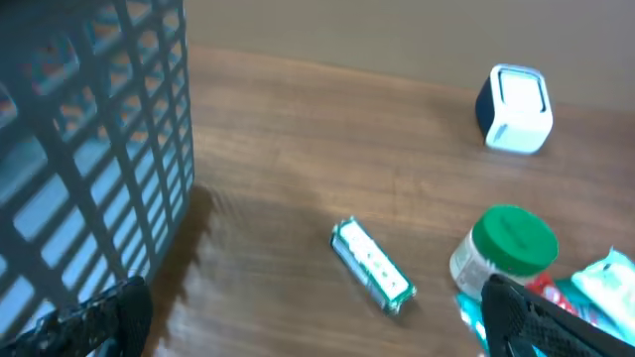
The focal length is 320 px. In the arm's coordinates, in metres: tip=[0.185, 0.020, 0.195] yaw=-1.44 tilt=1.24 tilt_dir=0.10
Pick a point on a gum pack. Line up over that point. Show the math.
Gum pack: at (372, 267)
Going straight down, the gripper lands: below the image
Error right in the image: about 0.073 m
Error up in the image: about 0.116 m
Image right, in the arm's axes = (cos(yaw), sin(yaw)) = (cos(-1.44), sin(-1.44)) = (0.130, -0.991)
Image up, in the arm's axes = (-sin(yaw), cos(yaw)) = (0.991, 0.130)
Move = error right * image right + error up * image up = 0.073 * (0.130, -0.991) + 0.116 * (0.991, 0.130) = (0.124, -0.057) m
Target = tip + move = (0.185, 0.020) + (0.124, -0.057) = (0.309, -0.037) m
Distance to move = sqrt(0.124^2 + (-0.057)^2) = 0.136 m
Lined up to begin with (within 0.02 m)? 0.136 >= 0.02, so no
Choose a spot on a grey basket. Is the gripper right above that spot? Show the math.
Grey basket: at (89, 129)
Going straight down, the gripper lands: below the image
Error right in the image: about -0.110 m
Error up in the image: about 0.080 m
Image right, in the arm's axes = (cos(yaw), sin(yaw)) = (cos(-1.44), sin(-1.44)) = (0.130, -0.991)
Image up, in the arm's axes = (-sin(yaw), cos(yaw)) = (0.991, 0.130)
Move = error right * image right + error up * image up = -0.110 * (0.130, -0.991) + 0.080 * (0.991, 0.130) = (0.065, 0.119) m
Target = tip + move = (0.185, 0.020) + (0.065, 0.119) = (0.250, 0.139) m
Distance to move = sqrt(0.065^2 + 0.119^2) = 0.136 m
Lined up (within 0.02 m)? 0.136 >= 0.02, so no
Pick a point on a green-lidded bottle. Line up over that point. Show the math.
Green-lidded bottle: at (506, 246)
Going straight down, the gripper lands: below the image
Error right in the image: about 0.176 m
Error up in the image: about 0.110 m
Image right, in the arm's axes = (cos(yaw), sin(yaw)) = (cos(-1.44), sin(-1.44)) = (0.130, -0.991)
Image up, in the arm's axes = (-sin(yaw), cos(yaw)) = (0.991, 0.130)
Move = error right * image right + error up * image up = 0.176 * (0.130, -0.991) + 0.110 * (0.991, 0.130) = (0.132, -0.160) m
Target = tip + move = (0.185, 0.020) + (0.132, -0.160) = (0.317, -0.140) m
Distance to move = sqrt(0.132^2 + (-0.160)^2) = 0.207 m
Lined up to begin with (within 0.02 m)? 0.207 >= 0.02, so no
